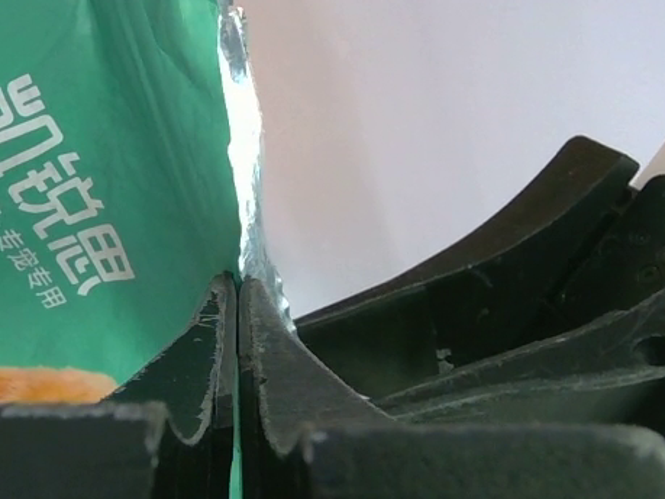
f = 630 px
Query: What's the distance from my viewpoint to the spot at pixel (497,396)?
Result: 0.150 m
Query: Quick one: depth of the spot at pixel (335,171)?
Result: 0.699 m
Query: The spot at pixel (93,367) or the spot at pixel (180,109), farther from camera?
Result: the spot at pixel (93,367)
